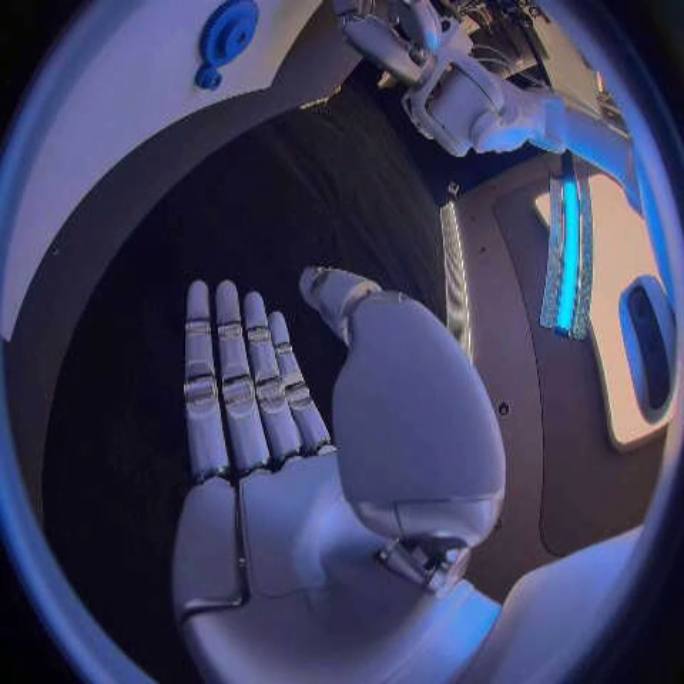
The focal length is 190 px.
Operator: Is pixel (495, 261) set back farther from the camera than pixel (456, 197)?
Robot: nope
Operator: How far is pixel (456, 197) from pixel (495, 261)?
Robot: The straight-line distance between pixel (456, 197) and pixel (495, 261) is 1.23 m.
